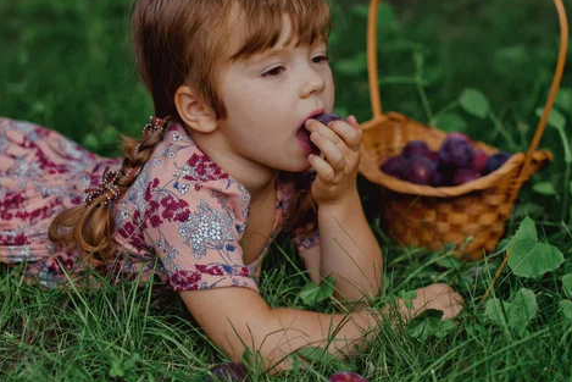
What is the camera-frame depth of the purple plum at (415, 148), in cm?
240.8
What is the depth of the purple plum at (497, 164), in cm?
226.4
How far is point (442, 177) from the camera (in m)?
2.275
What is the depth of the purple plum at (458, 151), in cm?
226.8
